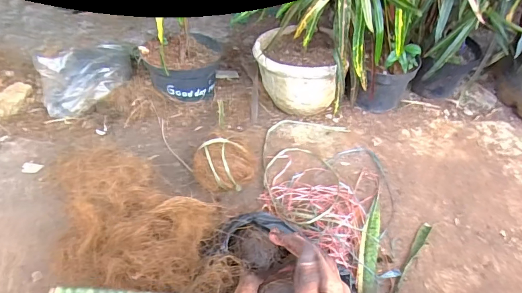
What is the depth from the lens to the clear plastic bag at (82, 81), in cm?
92.7
